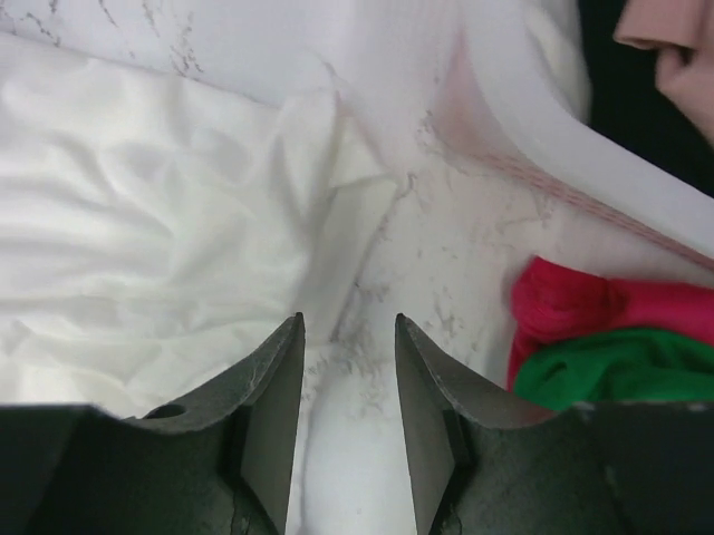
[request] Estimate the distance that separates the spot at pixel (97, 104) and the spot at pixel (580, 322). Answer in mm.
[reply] The distance is about 223 mm.
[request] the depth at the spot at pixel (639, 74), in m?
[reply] 0.140 m from the camera.
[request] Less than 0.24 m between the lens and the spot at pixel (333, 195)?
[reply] yes
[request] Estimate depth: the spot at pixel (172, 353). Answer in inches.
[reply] The spot at pixel (172, 353) sits about 6.6 in away.
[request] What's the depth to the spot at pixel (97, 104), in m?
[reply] Close to 0.163 m.
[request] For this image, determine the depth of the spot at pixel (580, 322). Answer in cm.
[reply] Roughly 20.1 cm.
